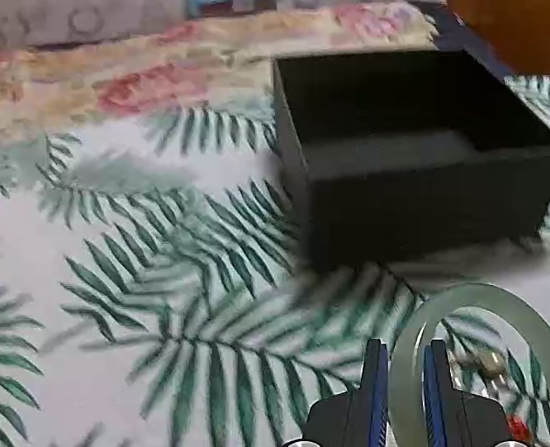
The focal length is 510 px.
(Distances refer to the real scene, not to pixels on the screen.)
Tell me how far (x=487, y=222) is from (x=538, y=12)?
1.72 meters

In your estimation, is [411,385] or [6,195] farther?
[6,195]

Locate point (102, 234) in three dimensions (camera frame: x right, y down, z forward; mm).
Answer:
(-97, 6, 273)

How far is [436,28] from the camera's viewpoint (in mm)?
1316

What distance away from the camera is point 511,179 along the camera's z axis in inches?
8.48

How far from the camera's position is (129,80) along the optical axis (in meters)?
1.15

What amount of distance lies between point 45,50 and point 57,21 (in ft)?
2.26

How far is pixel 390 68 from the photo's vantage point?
30.3cm

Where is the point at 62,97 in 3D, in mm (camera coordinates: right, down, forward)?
(-521, -291, 1117)

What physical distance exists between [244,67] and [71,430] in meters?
1.07

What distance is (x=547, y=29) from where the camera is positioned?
1513 millimetres

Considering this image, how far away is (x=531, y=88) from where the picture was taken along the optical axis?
0.38 metres

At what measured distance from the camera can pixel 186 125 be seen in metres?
0.35

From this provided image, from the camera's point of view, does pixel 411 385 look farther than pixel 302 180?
No

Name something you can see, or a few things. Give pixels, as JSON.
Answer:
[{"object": "pale green bangle", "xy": [490, 329]}]

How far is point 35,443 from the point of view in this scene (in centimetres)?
18.0

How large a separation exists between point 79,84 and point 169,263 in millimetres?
1073
